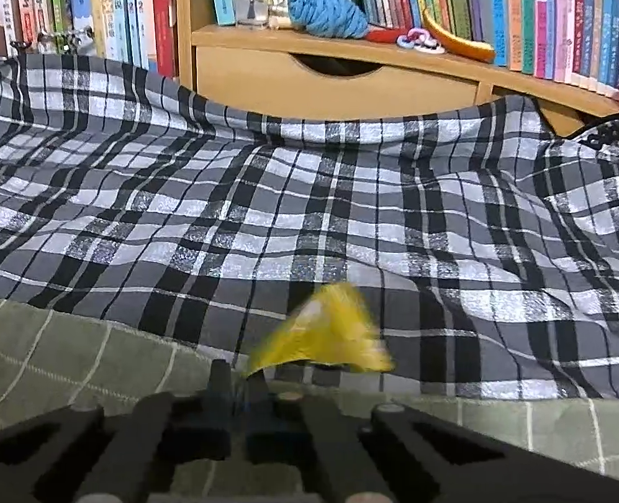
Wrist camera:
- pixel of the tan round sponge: No tan round sponge in view.
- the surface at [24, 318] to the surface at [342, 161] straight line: 24 cm.
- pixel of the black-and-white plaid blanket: [303, 207]
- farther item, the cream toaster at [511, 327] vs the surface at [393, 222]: Cream toaster not found.
